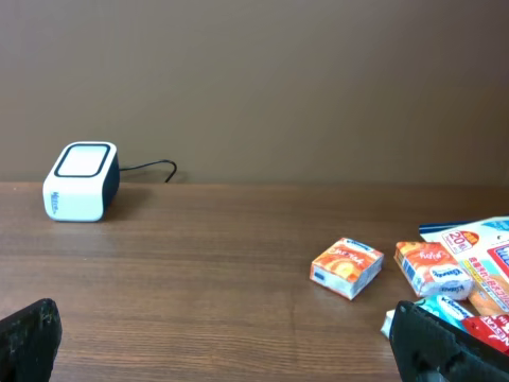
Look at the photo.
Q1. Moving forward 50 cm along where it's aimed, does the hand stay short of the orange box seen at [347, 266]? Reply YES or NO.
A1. NO

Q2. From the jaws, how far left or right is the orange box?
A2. 12.8 cm to the right

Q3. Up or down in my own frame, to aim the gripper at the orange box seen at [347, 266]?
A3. down

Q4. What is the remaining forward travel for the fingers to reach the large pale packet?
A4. 24.5 cm

